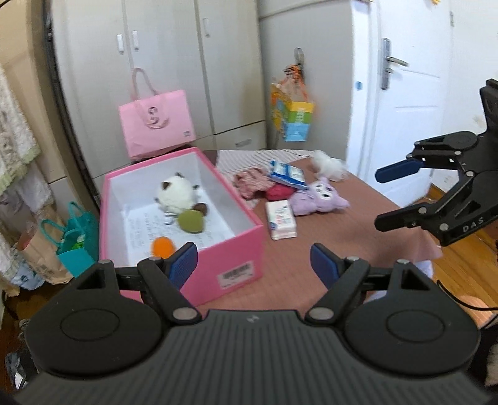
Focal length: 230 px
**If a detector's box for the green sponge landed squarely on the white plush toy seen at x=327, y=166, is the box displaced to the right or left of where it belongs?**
Right.

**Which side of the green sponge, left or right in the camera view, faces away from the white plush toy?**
Left.

